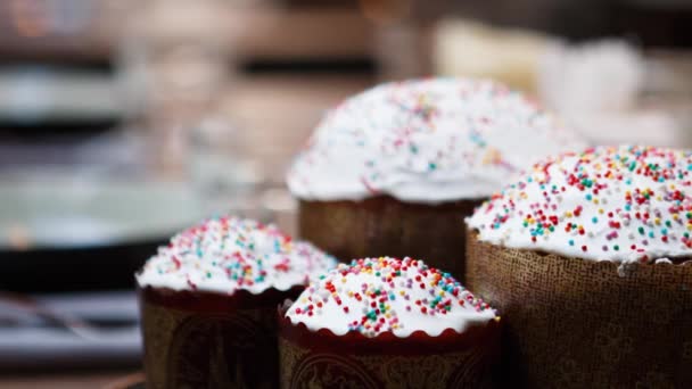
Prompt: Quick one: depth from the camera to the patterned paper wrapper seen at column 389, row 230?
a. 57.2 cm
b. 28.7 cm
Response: a

